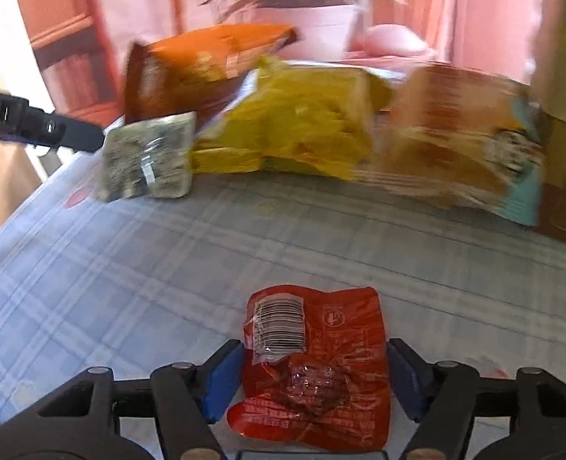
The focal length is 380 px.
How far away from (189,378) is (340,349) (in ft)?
0.19

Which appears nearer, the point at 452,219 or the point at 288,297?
the point at 288,297

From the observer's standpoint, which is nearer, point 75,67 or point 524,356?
point 524,356

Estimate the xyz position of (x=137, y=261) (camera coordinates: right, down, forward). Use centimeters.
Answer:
(-9.0, 1.9, 22.6)

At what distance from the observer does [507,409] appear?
7.2 cm

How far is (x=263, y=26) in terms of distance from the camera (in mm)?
277

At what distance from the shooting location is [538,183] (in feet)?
0.52

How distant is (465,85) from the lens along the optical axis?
0.18m

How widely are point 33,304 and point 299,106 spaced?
21.6 centimetres

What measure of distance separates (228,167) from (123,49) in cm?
44.9

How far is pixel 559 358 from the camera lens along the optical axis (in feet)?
0.44

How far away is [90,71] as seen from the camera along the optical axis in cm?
57.1

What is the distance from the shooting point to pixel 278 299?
14.9cm

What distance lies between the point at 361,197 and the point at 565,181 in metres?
0.12

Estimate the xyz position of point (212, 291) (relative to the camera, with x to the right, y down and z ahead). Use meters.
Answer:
(-0.038, 0.032, 0.200)

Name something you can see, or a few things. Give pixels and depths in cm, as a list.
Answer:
- flat red snack packet (316, 369): 12.0 cm

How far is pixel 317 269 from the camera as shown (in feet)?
0.65

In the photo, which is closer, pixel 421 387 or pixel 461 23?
pixel 421 387
